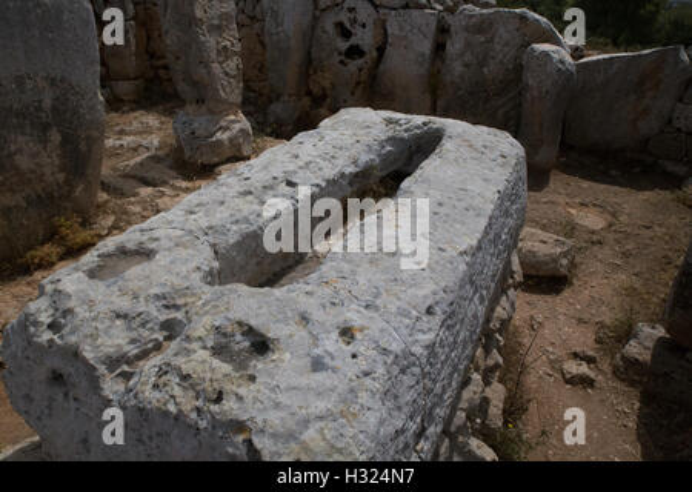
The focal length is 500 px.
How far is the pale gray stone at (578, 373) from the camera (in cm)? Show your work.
Edges: (561, 373), (595, 373)
Actual size: about 18.7 cm
Size in pixels = 595 - 561 = 34 px
Depth = focal length * actual size / size in pixels = 500 * 18.7 / 34 = 275.0 cm
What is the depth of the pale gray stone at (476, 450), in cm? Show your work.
Edges: (453, 457), (498, 458)
Actual size: about 16.6 cm
Size in pixels = sqrt((498 - 453)^2 + (458 - 457)^2) = 45 px
Depth = focal length * actual size / size in pixels = 500 * 16.6 / 45 = 184.4 cm
